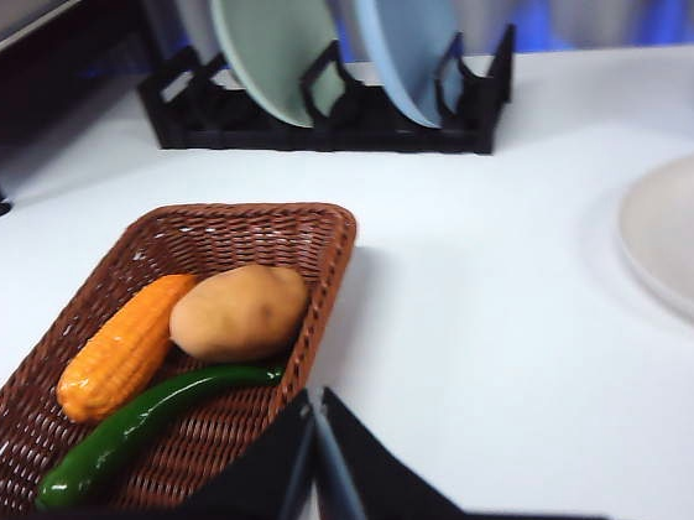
Query: What would you say the width of the tan potato is? Use inches. Format: JSON
Result: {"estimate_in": 2.4}
Query: Along the viewing direction, how far away is the orange corn? Use inches. Format: JSON
Result: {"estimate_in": 14.5}
Query: How far does the green cucumber lie from the point of view of this shot? Use inches. Format: JSON
Result: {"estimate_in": 13.5}
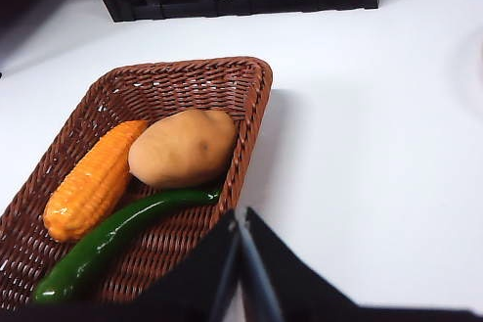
Query: What would you say the width of the orange corn is? Use inches. Format: JSON
Result: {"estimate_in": 1.9}
Query: Along the viewing direction, how far away is the green cucumber? Use inches. Format: JSON
Result: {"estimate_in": 13.7}
Query: How far does the tan potato lie from the point of view of this shot? Use inches. Format: JSON
Result: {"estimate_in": 13.6}
